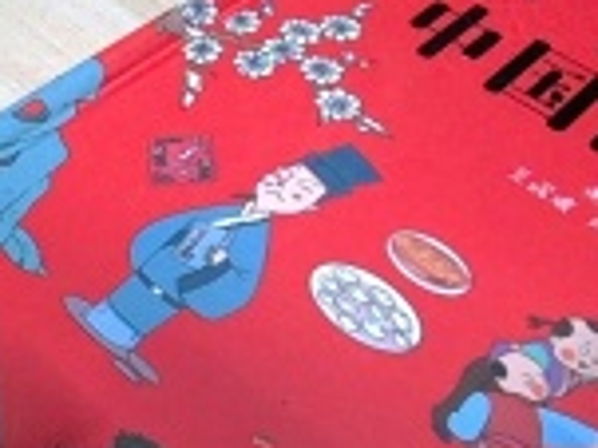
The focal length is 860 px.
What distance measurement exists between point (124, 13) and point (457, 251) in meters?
0.09

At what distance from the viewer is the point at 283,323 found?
11.4 cm

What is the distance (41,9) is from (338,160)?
0.07 metres

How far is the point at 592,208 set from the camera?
0.13 meters

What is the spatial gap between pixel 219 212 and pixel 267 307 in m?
0.02

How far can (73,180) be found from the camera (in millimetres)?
128

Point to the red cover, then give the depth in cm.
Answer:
[584, 73], 15.0 cm

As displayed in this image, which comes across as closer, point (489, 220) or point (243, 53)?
point (489, 220)

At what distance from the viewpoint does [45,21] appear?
16.7 cm

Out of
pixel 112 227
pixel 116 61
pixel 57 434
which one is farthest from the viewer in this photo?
pixel 116 61

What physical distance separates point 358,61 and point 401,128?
0.66 inches

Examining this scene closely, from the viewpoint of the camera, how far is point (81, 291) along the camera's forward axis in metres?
0.12

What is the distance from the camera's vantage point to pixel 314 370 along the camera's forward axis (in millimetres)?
110

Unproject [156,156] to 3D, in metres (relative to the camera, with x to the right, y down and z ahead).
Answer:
(-0.022, -0.010, 0.132)

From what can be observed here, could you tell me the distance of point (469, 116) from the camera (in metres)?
0.14

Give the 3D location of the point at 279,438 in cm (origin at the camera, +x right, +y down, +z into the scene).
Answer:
(-0.3, 2.6, 10.4)

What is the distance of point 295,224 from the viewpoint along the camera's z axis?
125mm

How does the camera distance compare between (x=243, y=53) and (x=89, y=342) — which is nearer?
(x=89, y=342)
